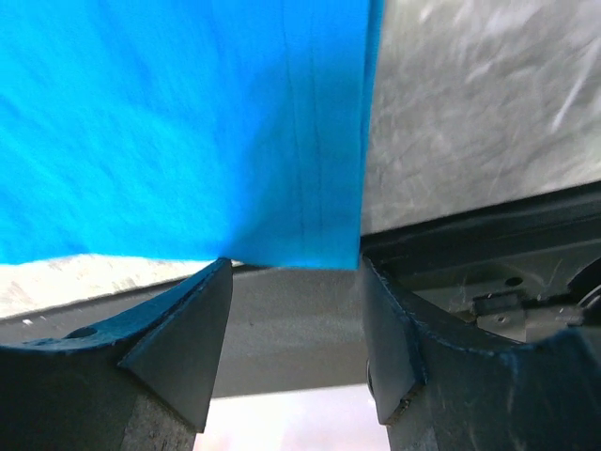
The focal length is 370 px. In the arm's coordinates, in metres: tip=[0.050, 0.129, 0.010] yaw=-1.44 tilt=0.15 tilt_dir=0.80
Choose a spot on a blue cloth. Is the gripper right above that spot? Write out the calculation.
Blue cloth: pixel (174, 129)
Where the gripper would land: (294, 267)
Error right in the image ≈ -0.035 m
Error up in the image ≈ 0.060 m
Image right, in the arm's axes = (cos(yaw), sin(yaw)) = (cos(-1.44), sin(-1.44)) = (0.130, -0.991)
Image up, in the arm's axes = (-sin(yaw), cos(yaw)) = (0.991, 0.130)
Move = error right * image right + error up * image up = -0.035 * (0.130, -0.991) + 0.060 * (0.991, 0.130) = (0.055, 0.042) m
Goal = tip + move = (0.050, 0.129) + (0.055, 0.042) = (0.105, 0.171) m
Distance to move = sqrt(0.055^2 + 0.042^2) = 0.069 m
Lined up (within 0.02 m)? 0.069 >= 0.02, so no
